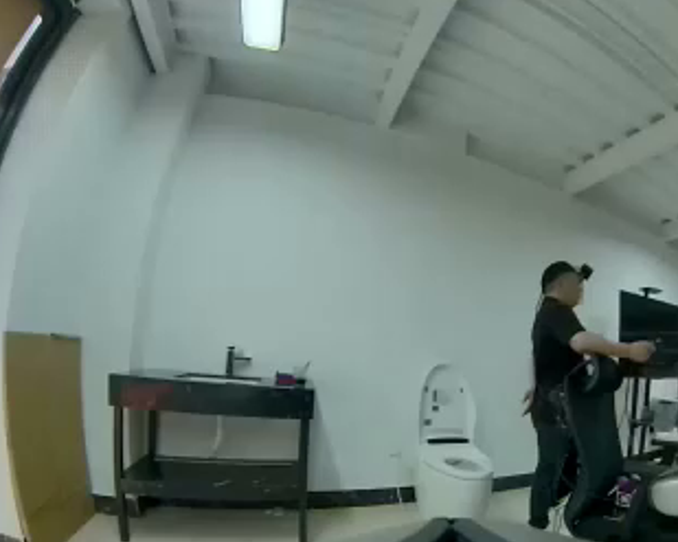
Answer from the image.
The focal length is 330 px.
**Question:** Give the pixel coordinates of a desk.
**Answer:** (213, 435)

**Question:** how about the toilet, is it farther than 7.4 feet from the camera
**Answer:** No

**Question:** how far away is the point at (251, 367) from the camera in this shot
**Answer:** 6.7 feet

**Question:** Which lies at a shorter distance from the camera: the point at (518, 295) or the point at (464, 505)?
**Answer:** The point at (464, 505)

